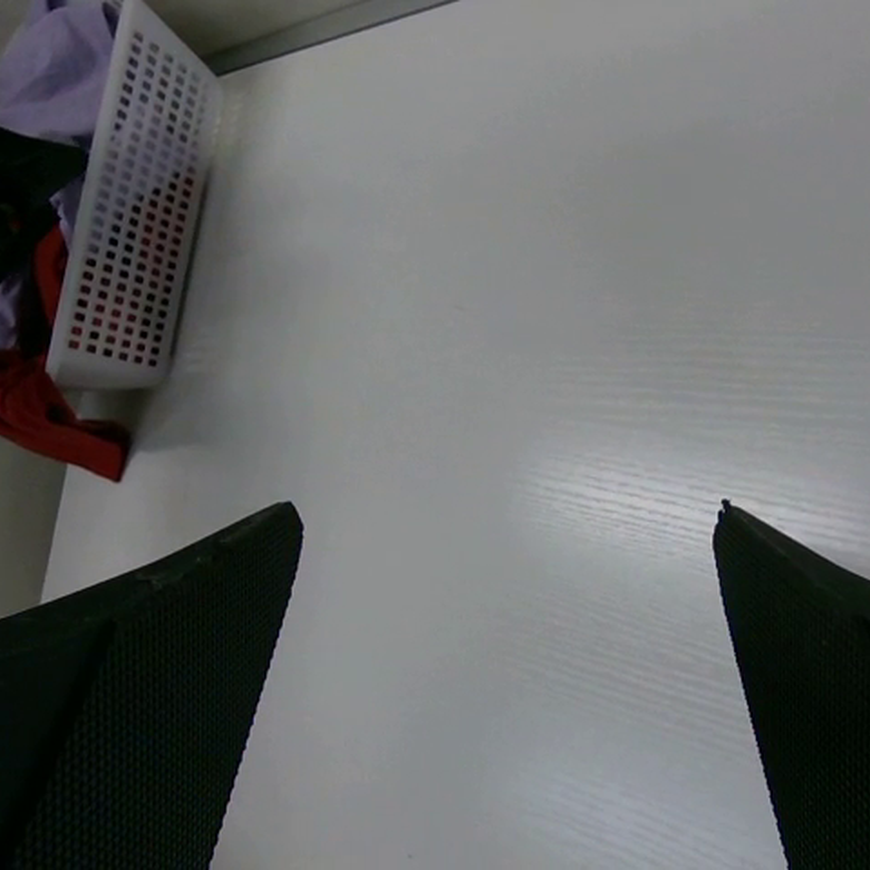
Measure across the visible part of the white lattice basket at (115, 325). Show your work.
Actual size ≈ 28.7 cm
Opposite edges: (102, 389), (177, 36)
Apparent size = √((177 − 102)² + (389 − 36)²) = 361 px
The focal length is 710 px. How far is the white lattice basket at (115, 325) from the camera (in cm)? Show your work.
Distance = focal length × actual size ÷ apparent size = 710 × 28.7 ÷ 361 = 56.4 cm
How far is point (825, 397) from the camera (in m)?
0.307
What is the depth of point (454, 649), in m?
0.398
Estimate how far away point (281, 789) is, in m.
0.458
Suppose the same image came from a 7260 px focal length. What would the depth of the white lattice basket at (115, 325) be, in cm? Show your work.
Distance = focal length × actual size ÷ apparent size = 7260 × 28.7 ÷ 361 = 577.2 cm
